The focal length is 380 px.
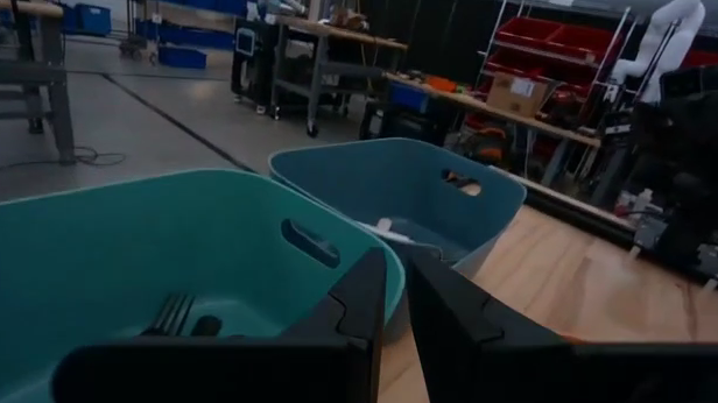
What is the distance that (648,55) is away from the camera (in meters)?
2.08

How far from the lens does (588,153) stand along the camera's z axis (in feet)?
10.40

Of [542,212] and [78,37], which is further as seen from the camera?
[78,37]

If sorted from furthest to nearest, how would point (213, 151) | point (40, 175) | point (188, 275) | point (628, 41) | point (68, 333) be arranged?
point (628, 41), point (213, 151), point (40, 175), point (188, 275), point (68, 333)

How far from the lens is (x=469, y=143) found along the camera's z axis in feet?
9.55

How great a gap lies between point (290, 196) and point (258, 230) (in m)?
0.04

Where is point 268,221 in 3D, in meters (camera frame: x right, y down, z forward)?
(-0.072, 0.016, 0.303)

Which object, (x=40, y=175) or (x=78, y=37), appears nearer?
(x=40, y=175)

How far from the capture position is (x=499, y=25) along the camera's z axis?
13.802ft

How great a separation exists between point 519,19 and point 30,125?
176.04 inches

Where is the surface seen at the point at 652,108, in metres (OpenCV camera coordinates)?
(0.387, -0.123, 0.486)

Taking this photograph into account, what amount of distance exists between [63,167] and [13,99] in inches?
17.80

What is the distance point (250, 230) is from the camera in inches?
12.22

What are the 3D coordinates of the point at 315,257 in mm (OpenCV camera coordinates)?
(-33, 44, 291)

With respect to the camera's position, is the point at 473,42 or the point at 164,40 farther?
the point at 164,40

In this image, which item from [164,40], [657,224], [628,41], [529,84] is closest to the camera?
[657,224]

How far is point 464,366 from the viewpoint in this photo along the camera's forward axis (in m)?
0.06

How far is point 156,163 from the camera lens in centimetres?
254.8

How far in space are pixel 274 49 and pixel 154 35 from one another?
2.44 metres

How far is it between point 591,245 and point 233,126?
3.48 m

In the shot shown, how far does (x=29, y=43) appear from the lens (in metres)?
2.00

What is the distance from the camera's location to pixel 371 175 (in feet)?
1.59

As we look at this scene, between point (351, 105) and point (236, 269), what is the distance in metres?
5.01
